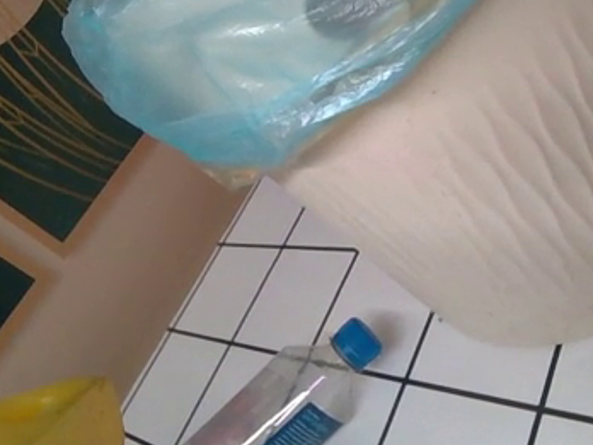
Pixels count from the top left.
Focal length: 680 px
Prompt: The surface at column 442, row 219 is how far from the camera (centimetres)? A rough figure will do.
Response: 31 cm

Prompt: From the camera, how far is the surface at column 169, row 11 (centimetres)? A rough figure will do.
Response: 23 cm

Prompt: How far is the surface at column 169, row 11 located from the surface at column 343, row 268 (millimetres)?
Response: 361 mm

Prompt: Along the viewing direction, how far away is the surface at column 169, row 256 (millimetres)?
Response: 773 mm

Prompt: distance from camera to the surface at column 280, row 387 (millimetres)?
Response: 459 mm

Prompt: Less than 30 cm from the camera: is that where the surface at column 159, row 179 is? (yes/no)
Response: No

